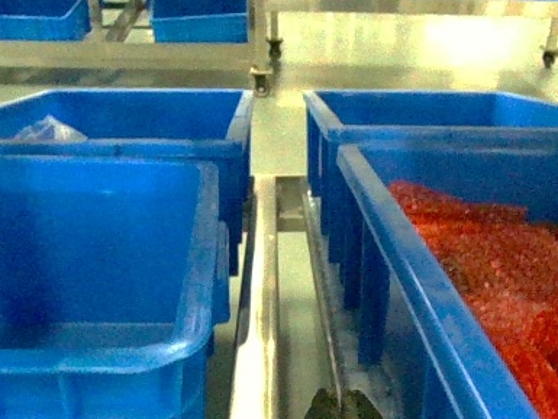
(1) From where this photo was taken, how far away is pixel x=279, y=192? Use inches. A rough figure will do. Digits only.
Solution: 41
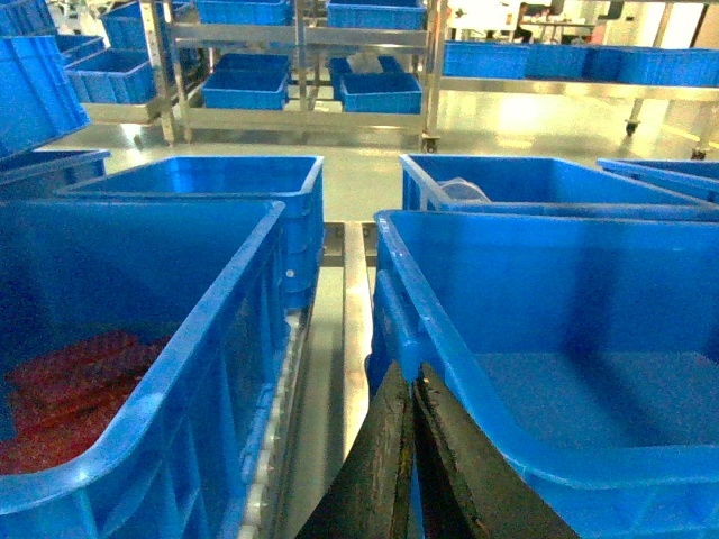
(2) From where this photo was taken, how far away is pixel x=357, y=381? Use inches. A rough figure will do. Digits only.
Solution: 18
